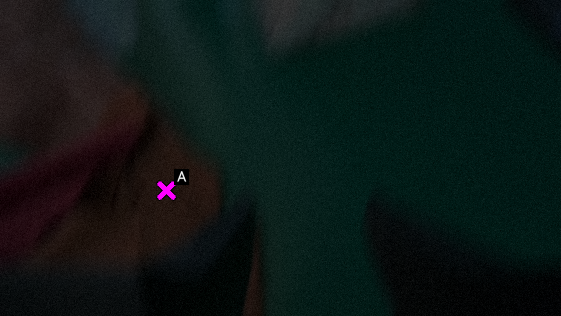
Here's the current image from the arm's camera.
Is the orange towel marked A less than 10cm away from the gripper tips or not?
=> No
